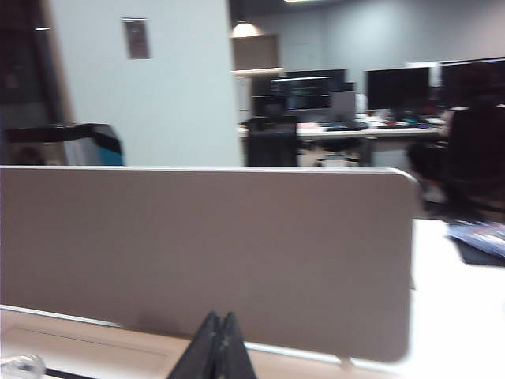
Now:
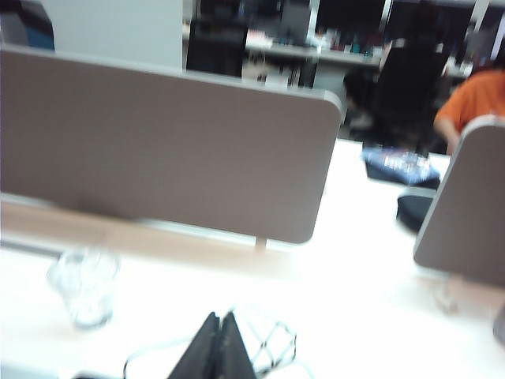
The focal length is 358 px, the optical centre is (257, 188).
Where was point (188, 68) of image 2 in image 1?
[247, 166]
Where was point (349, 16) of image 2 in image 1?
[399, 94]
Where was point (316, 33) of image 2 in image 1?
[368, 114]
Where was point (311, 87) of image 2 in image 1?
[371, 166]
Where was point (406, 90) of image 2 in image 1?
[478, 155]
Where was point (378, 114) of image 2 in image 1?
[451, 184]
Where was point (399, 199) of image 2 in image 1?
out of view
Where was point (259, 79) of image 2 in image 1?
[317, 166]
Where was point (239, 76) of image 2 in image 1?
[296, 165]
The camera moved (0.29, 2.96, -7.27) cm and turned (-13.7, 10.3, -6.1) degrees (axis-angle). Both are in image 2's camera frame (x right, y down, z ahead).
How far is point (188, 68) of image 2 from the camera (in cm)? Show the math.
Match in image 1: (247, 166)
Lens distortion: small
With the camera's turn undone = (247, 166) rotated by (13.7, -10.3, 6.1) degrees = (187, 71)
Shift in y = 71 - 68 = 3 px, too small to triangulate
Depth ≈ 297.4 cm
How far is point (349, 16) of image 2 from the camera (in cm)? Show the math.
Match in image 1: (399, 94)
Lens distortion: small
With the camera's turn undone = (399, 94) rotated by (13.7, -10.3, 6.1) degrees = (352, 17)
Shift in x = 352 - 349 = 3 px, too small to triangulate
Depth ≈ 350.0 cm
